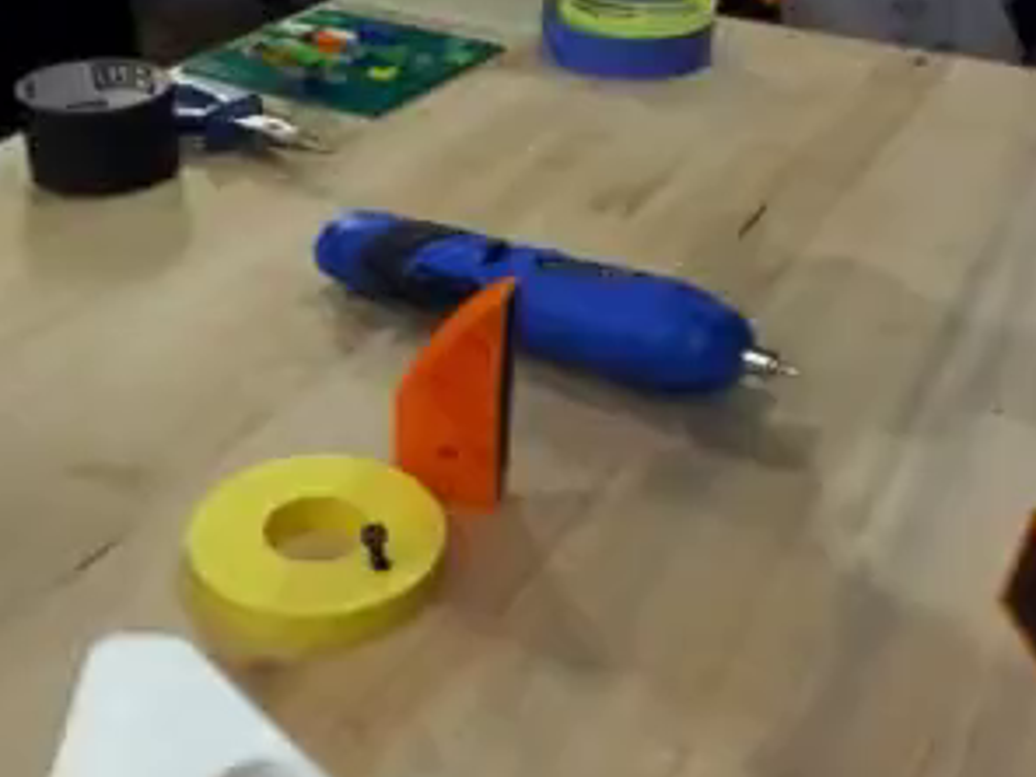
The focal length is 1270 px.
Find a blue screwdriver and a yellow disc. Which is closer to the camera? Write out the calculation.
Blue screwdriver: at (614, 320), depth ≈ 51.9 cm
Yellow disc: at (295, 593), depth ≈ 41.0 cm
Compare the depths: 41.0 < 51.9
Answer: yellow disc
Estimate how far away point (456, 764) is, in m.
0.372
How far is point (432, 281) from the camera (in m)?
0.564
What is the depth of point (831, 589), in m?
0.436
